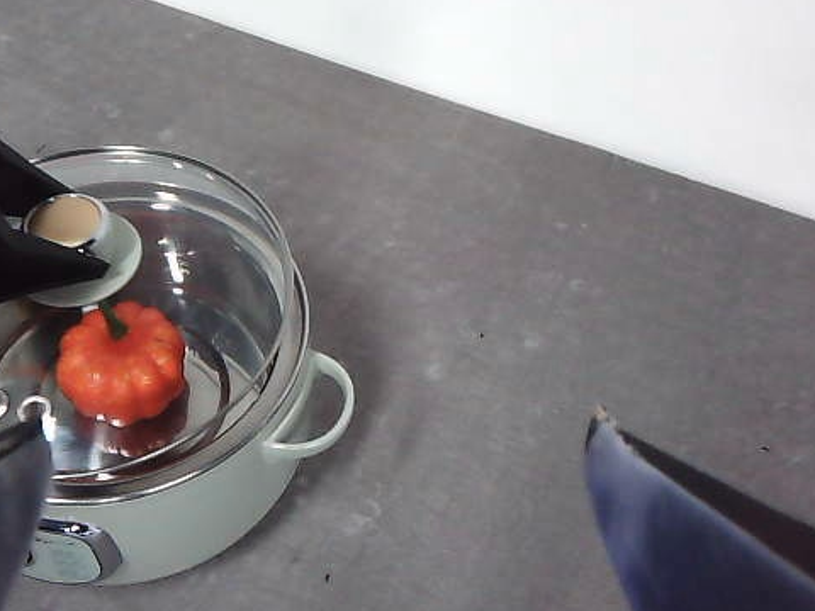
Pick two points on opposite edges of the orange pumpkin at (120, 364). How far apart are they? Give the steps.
Real size: about 8.1 cm
Edges: (58, 383), (186, 346)
Apparent size = sqrt((186 - 58)^2 + (383 - 346)^2) = 133 px
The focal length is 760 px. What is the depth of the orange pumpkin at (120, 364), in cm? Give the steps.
Distance from the camera = focal length * real size / apparent size = 760 * 8.1 / 133 = 46.3 cm
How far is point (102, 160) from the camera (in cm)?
50.6
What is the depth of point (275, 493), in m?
0.490
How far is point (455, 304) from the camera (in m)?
0.655
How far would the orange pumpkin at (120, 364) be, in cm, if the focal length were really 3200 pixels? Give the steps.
Distance from the camera = focal length * real size / apparent size = 3200 * 8.1 / 133 = 194.9 cm
